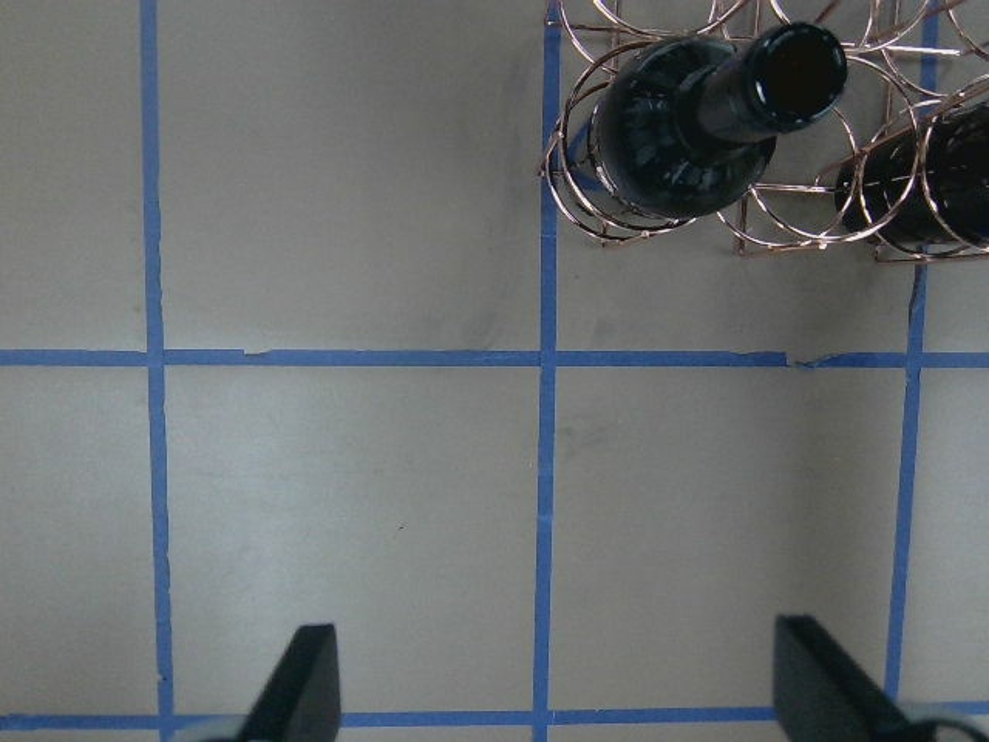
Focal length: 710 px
Find how much the bottle located at (688,119) is above or below the end effector axis, per the wrist camera. Use a full sentence. The gripper-frame vertical offset from the gripper line to the bottle located at (688,119) comes out to 13.6 cm up.
What side-to-side motion aligns the claw with the bottle located at (688,119)? Use a full sentence. The left-right offset of the bottle located at (688,119) with respect to the end effector is 5.3 cm right.
how far do I still have to push forward to be even with the bottle located at (688,119)
Use a full sentence. Along where the gripper points, the separation between its tips and the bottle located at (688,119) is 9.6 cm.
